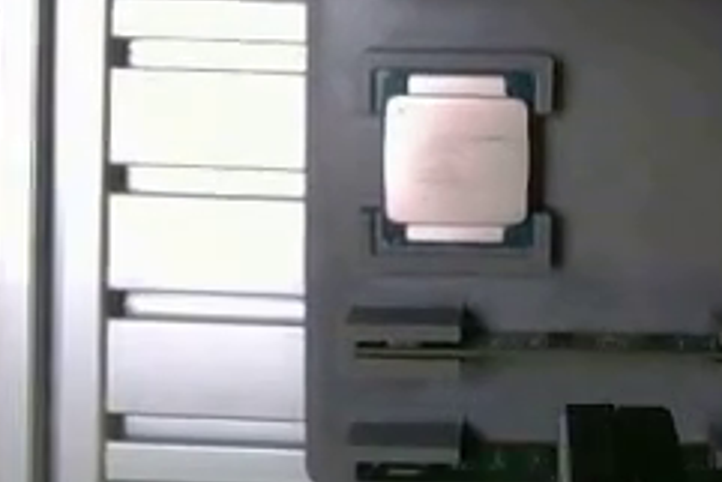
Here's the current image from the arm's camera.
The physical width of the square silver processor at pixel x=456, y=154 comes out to 42mm.
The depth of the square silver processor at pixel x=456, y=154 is 346mm.
